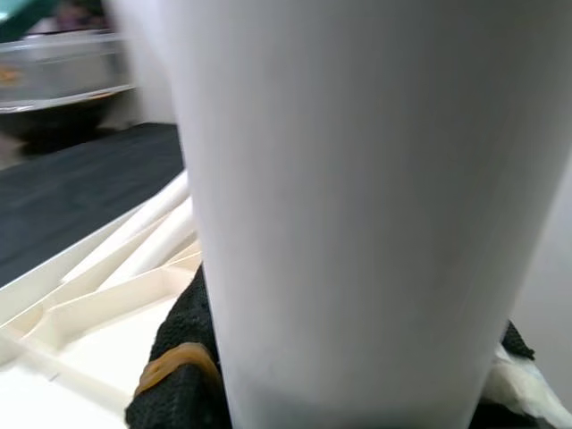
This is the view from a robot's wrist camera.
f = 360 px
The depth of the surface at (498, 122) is 2.1 in.
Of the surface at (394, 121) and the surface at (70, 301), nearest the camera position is the surface at (394, 121).
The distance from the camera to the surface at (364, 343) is 2.4 in.
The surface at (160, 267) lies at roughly 12.5 in from the camera.
